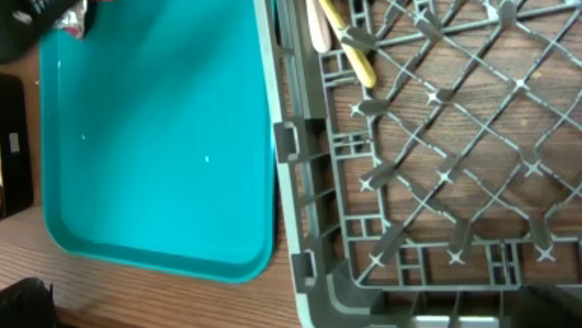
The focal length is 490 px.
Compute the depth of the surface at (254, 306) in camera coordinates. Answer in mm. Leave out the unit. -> 493
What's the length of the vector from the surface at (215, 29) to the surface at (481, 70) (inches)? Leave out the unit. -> 9.8
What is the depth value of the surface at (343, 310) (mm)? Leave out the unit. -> 392
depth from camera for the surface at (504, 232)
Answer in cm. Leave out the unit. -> 38.6
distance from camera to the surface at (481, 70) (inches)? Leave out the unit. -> 15.0
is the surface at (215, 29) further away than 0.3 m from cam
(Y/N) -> Y.
